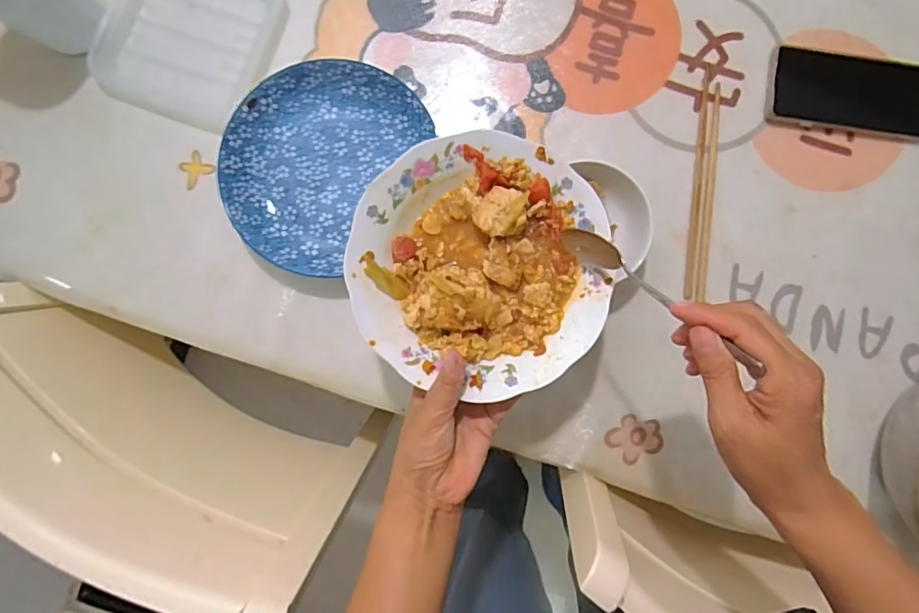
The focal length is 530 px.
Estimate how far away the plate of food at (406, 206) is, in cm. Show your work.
Edge pixels: (478, 130), (478, 404)
Physical span ≈ 20.5 cm
Apparent span = 404 − 130 = 274 px
Distance = focal length × physical span ÷ apparent span = 530 × 20.5 ÷ 274 = 39.7 cm
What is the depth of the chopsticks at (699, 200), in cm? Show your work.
Edge pixels: (713, 78), (694, 300)
Physical span ≈ 22.0 cm
Apparent span = √((713 − 694)² + (300 − 78)²) = 223 px
Distance = focal length × physical span ÷ apparent span = 530 × 22.0 ÷ 223 = 52.3 cm
